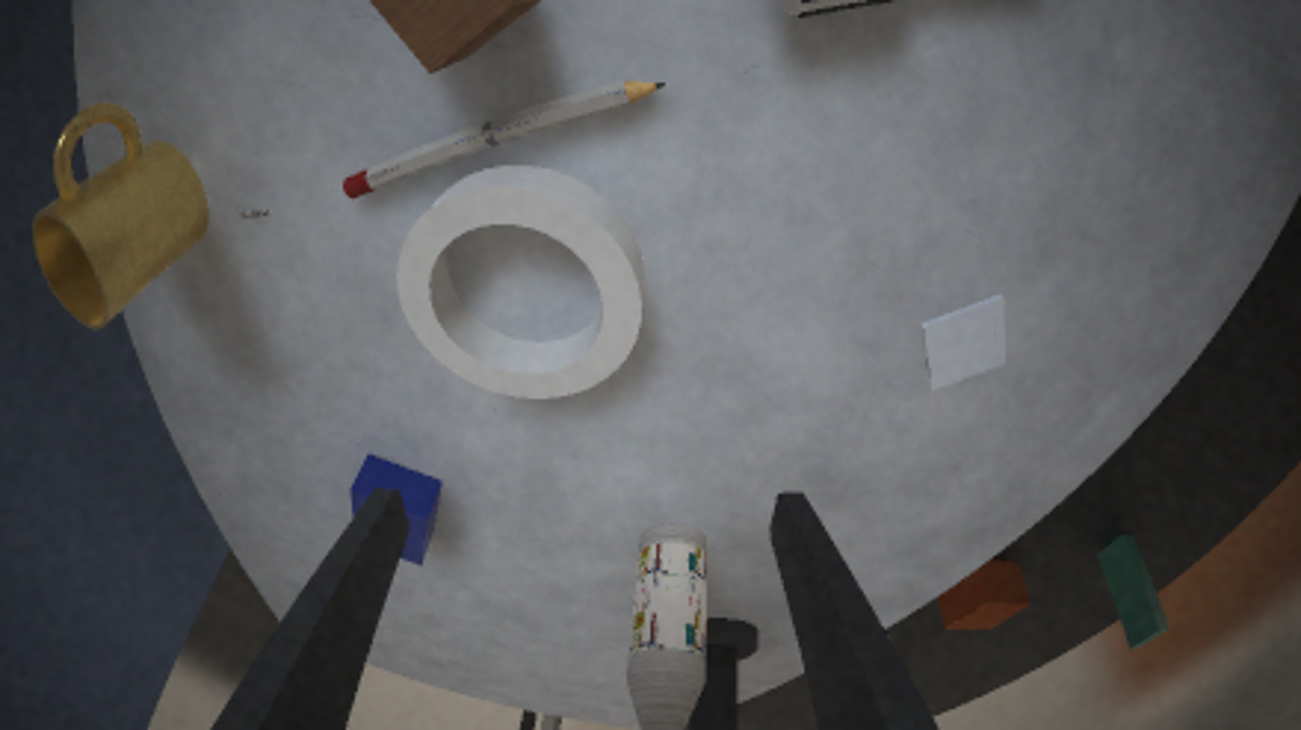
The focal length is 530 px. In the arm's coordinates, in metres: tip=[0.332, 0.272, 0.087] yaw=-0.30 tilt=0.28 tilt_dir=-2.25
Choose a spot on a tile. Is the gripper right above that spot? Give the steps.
Tile: pixel (965, 341)
Where the gripper would land: (623, 288)
Offset right in the image ≈ 0.174 m
Offset up in the image ≈ -0.028 m
Image right, in the arm's axes = (cos(yaw), sin(yaw)) = (cos(-0.30), sin(-0.30)) = (0.955, -0.296)
Image up, in the arm's axes = (-sin(yaw), cos(yaw)) = (0.296, 0.955)
Move = offset right × image right + offset up × image up = 0.174 × (0.955, -0.296) + (-0.028) × (0.296, 0.955) = (0.158, -0.078) m
New position = tip + move = (0.332, 0.272) + (0.158, -0.078) = (0.490, 0.194) m
Length of the move = √(0.158² + (-0.078)²) = 0.176 m
Lined up (within 0.02 m)? 0.176 ≥ 0.02, so no
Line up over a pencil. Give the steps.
Pencil: pixel (498, 131)
Where the gripper would land: (623, 288)
Offset right in the image ≈ -0.050 m
Offset up in the image ≈ 0.059 m
Image right, in the arm's axes = (cos(yaw), sin(yaw)) = (cos(-0.30), sin(-0.30)) = (0.955, -0.296)
Image up, in the arm's axes = (-sin(yaw), cos(yaw)) = (0.296, 0.955)
Move = offset right × image right + offset up × image up = -0.050 × (0.955, -0.296) + 0.059 × (0.296, 0.955) = (-0.030, 0.071) m
New position = tip + move = (0.332, 0.272) + (-0.030, 0.071) = (0.302, 0.343) m
Length of the move = √((-0.030)² + 0.071²) = 0.077 m
Lined up before the move (within 0.02 m)? 0.077 ≥ 0.02, so no
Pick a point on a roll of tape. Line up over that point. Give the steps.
Roll of tape: pixel (501, 353)
Where the gripper would land: (623, 288)
Offset right in the image ≈ -0.059 m
Offset up in the image ≈ -0.047 m
Image right, in the arm's axes = (cos(yaw), sin(yaw)) = (cos(-0.30), sin(-0.30)) = (0.955, -0.296)
Image up, in the arm's axes = (-sin(yaw), cos(yaw)) = (0.296, 0.955)
Move = offset right × image right + offset up × image up = -0.059 × (0.955, -0.296) + (-0.047) × (0.296, 0.955) = (-0.070, -0.027) m
New position = tip + move = (0.332, 0.272) + (-0.070, -0.027) = (0.262, 0.245) m
Length of the move = √((-0.070)² + (-0.027)²) = 0.075 m
Lined up before the move (within 0.02 m)? 0.075 ≥ 0.02, so no
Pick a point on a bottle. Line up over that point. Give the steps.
Bottle: pixel (666, 636)
Where the gripper would land: (623, 288)
Offset right in the image ≈ 0.036 m
Offset up in the image ≈ -0.201 m
Image right, in the arm's axes = (cos(yaw), sin(yaw)) = (cos(-0.30), sin(-0.30)) = (0.955, -0.296)
Image up, in the arm's axes = (-sin(yaw), cos(yaw)) = (0.296, 0.955)
Move = offset right × image right + offset up × image up = 0.036 × (0.955, -0.296) + (-0.201) × (0.296, 0.955) = (-0.025, -0.203) m
New position = tip + move = (0.332, 0.272) + (-0.025, -0.203) = (0.307, 0.069) m
Length of the move = √((-0.025)² + (-0.203)²) = 0.205 m
Lined up before the move (within 0.02 m)? 0.205 ≥ 0.02, so no
